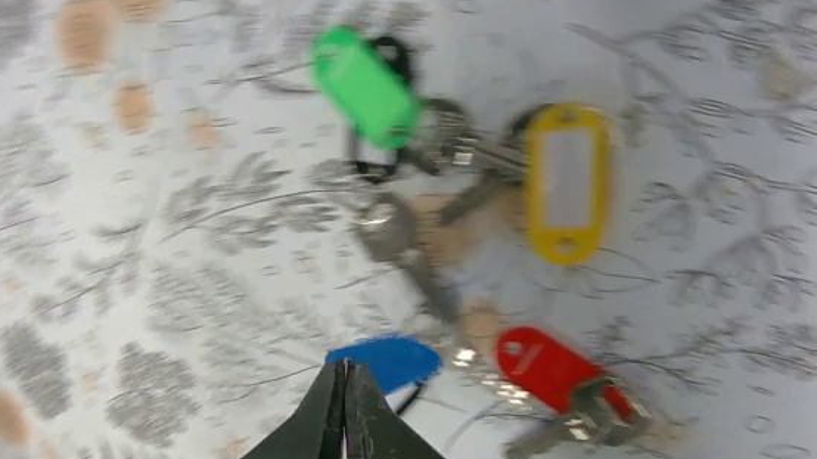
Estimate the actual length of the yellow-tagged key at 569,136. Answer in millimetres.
49
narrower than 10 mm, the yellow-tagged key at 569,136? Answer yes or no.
no
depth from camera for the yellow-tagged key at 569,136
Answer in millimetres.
169
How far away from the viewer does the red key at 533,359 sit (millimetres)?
200
